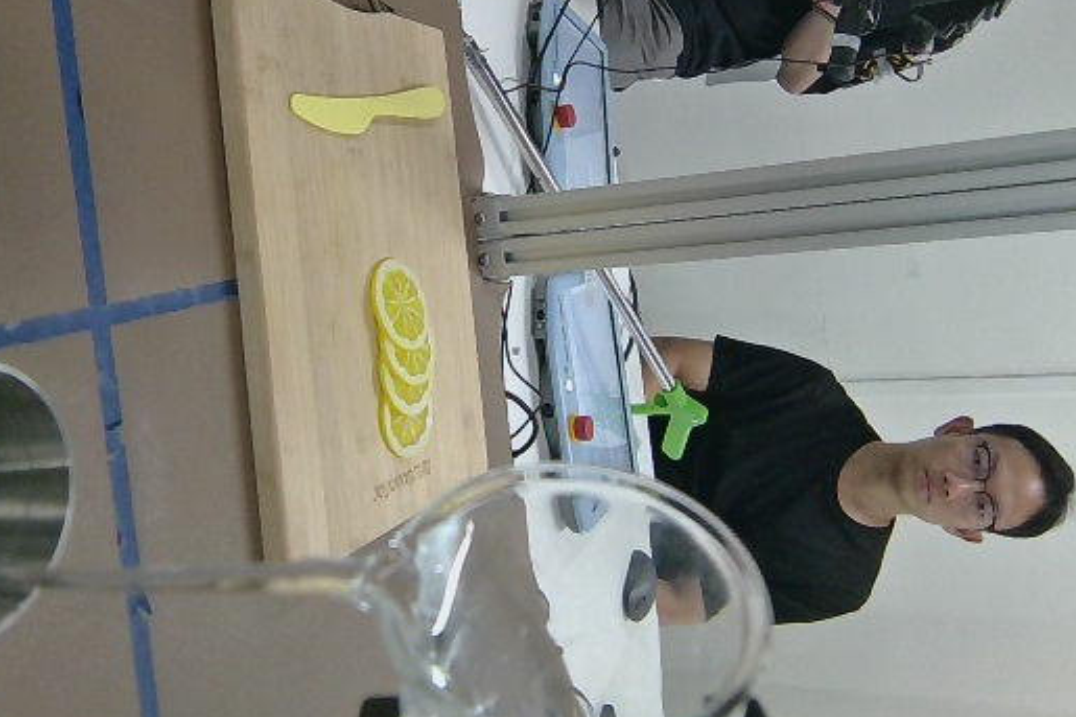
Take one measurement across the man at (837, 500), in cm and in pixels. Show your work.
Actual span ≈ 37.2 cm
Edge pixels: (800, 622), (864, 416)
Span in the image = √((864 - 800)² + (622 - 416)²) = 216 px
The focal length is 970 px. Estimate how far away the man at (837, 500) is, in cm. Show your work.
Distance from the camera = focal length · actual span / span in the image = 970 · 37.2 / 216 = 167.1 cm
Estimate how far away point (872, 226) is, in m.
0.631
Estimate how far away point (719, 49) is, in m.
1.630
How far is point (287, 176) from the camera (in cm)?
53.3
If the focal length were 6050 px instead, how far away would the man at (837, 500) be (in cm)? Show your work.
Distance from the camera = focal length · actual span / span in the image = 6050 · 37.2 / 216 = 1041.9 cm
